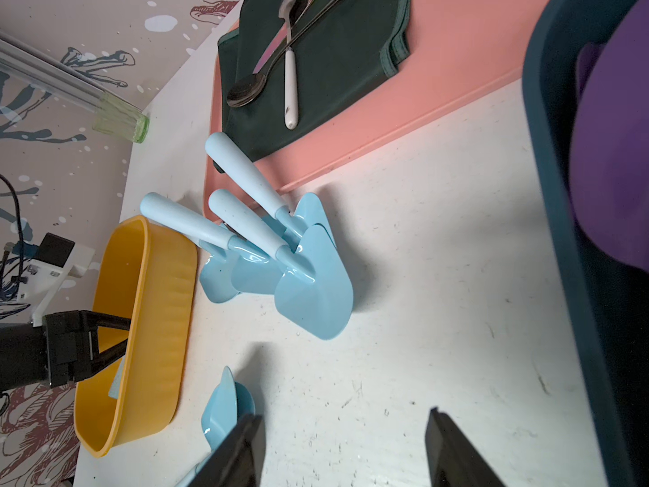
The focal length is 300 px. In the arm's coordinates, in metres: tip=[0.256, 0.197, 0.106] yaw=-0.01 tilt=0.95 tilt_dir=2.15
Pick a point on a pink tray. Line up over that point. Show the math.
Pink tray: at (470, 28)
Where the gripper would land: (450, 394)
Offset right in the image: about 0.036 m
Offset up in the image: about 0.213 m
Image right, in the arm's axes = (cos(yaw), sin(yaw)) = (cos(-0.01), sin(-0.01)) = (1.000, -0.010)
Image up, in the arm's axes = (-sin(yaw), cos(yaw)) = (0.010, 1.000)
Move = offset right * image right + offset up * image up = 0.036 * (1.000, -0.010) + 0.213 * (0.010, 1.000) = (0.038, 0.213) m
Goal = tip + move = (0.256, 0.197) + (0.038, 0.213) = (0.294, 0.410) m
Distance to move = sqrt(0.038^2 + 0.213^2) = 0.216 m
Lined up to begin with (within 0.02 m)? 0.216 >= 0.02, so no
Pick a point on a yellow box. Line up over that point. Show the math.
Yellow box: at (148, 271)
Where the gripper would land: (450, 394)
Offset right in the image: about -0.294 m
Offset up in the image: about 0.095 m
Image right, in the arm's axes = (cos(yaw), sin(yaw)) = (cos(-0.01), sin(-0.01)) = (1.000, -0.010)
Image up, in the arm's axes = (-sin(yaw), cos(yaw)) = (0.010, 1.000)
Move = offset right * image right + offset up * image up = -0.294 * (1.000, -0.010) + 0.095 * (0.010, 1.000) = (-0.293, 0.098) m
Goal = tip + move = (0.256, 0.197) + (-0.293, 0.098) = (-0.037, 0.295) m
Distance to move = sqrt((-0.293)^2 + 0.098^2) = 0.309 m
Lined up to begin with (within 0.02 m)? 0.309 >= 0.02, so no
